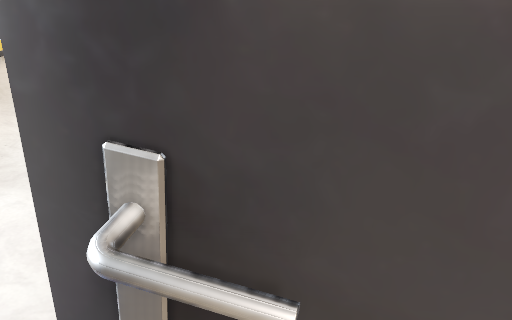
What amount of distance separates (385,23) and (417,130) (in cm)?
5.8

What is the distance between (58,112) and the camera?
0.304 m

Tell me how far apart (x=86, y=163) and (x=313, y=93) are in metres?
0.170

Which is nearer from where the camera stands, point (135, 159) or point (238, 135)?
point (238, 135)

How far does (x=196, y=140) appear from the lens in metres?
0.282

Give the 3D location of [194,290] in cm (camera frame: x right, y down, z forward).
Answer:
(-3.4, 7.3, 25.4)

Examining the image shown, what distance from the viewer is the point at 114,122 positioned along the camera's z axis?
0.294m

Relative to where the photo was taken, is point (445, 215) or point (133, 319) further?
point (133, 319)

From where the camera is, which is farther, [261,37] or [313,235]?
[313,235]

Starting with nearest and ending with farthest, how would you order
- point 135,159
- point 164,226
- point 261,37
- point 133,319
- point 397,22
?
1. point 397,22
2. point 261,37
3. point 135,159
4. point 164,226
5. point 133,319

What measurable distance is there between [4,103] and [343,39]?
3.148 m

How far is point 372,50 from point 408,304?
0.550ft

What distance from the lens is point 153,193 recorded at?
0.305m

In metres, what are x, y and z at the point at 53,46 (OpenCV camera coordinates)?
(-0.124, -0.070, 0.280)

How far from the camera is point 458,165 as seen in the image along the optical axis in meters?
0.242

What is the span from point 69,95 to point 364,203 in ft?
0.649

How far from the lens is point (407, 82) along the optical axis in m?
0.229

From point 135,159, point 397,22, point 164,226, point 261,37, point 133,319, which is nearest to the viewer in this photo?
point 397,22

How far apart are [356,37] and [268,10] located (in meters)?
0.046

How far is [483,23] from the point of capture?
8.15 inches

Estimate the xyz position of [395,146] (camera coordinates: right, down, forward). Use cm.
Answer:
(7.5, -0.7, 24.7)

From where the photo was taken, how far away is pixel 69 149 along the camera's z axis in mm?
317

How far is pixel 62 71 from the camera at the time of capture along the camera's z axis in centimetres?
28.7
